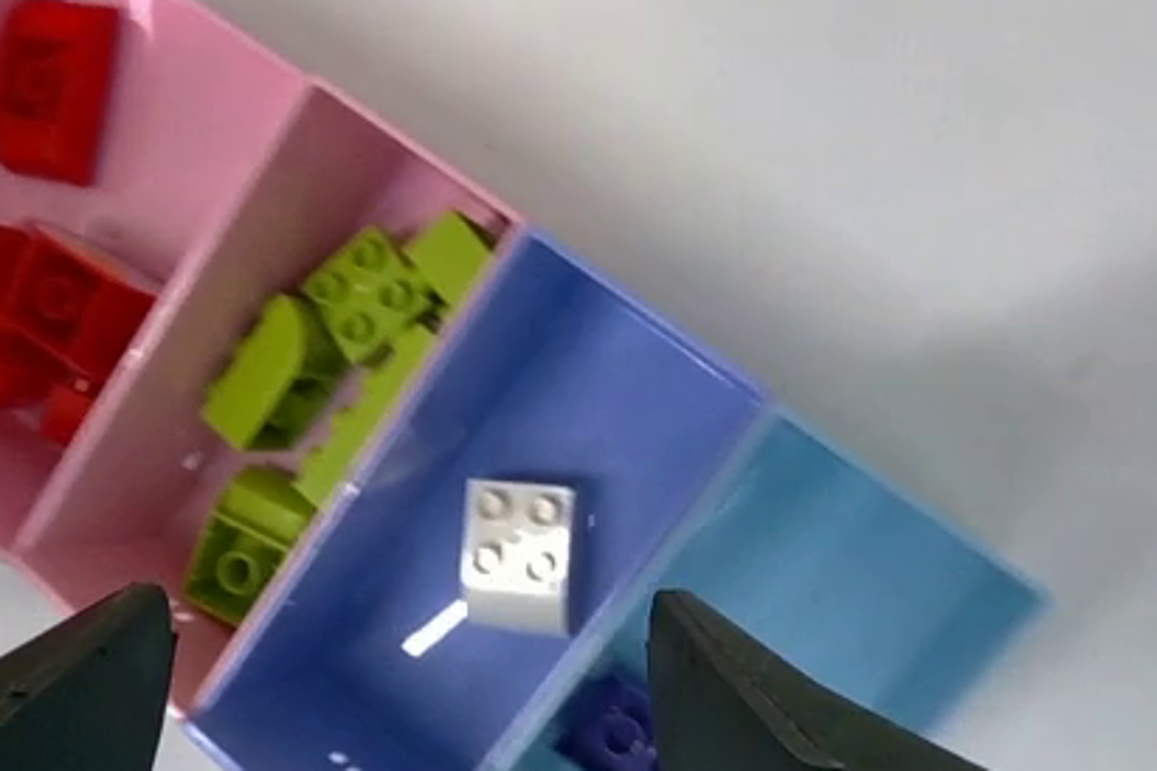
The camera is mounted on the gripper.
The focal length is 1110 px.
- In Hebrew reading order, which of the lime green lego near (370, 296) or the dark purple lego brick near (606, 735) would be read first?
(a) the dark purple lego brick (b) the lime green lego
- a
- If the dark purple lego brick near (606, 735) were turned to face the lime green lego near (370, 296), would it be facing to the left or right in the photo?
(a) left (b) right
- a
